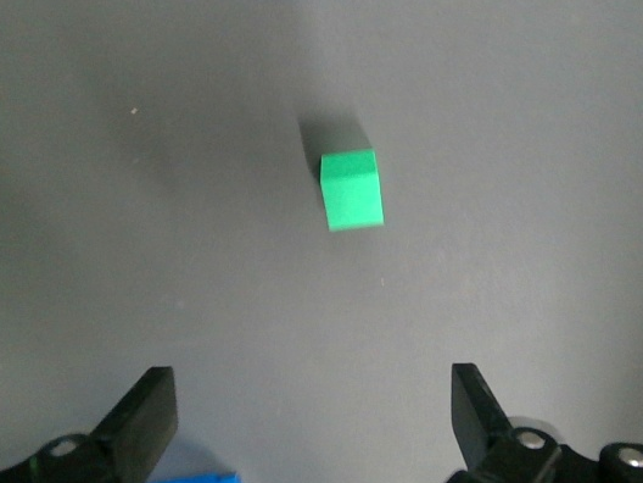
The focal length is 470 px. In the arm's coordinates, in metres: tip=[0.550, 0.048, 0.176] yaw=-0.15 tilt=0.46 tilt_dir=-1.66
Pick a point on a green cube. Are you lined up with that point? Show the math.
Green cube: at (350, 172)
Going straight down, the gripper lands at: (319, 192)
Error right in the picture ≈ 0.020 m
Error up in the picture ≈ 0.010 m
Picture right, in the arm's axes = (cos(yaw), sin(yaw)) = (cos(-0.15), sin(-0.15)) = (0.989, -0.149)
Picture up, in the arm's axes = (-sin(yaw), cos(yaw)) = (0.149, 0.989)
Move = error right × picture right + error up × picture up = 0.020 × (0.989, -0.149) + 0.010 × (0.149, 0.989) = (0.021, 0.007) m
Goal = tip + move = (0.550, 0.048) + (0.021, 0.007) = (0.571, 0.055) m
Length of the move = √(0.021² + 0.007²) = 0.022 m
Lined up (within 0.02 m)? 0.022 ≥ 0.02, so no
